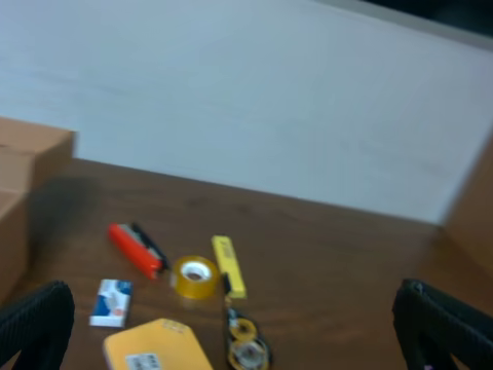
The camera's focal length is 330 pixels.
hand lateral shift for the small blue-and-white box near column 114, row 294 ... Left by 12 centimeters
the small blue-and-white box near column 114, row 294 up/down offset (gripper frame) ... Down by 18 centimeters
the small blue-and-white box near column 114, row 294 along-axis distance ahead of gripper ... 20 centimeters
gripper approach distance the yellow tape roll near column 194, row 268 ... 26 centimeters
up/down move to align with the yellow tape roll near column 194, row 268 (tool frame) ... Down by 20 centimeters
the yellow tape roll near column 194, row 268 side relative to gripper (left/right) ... Left
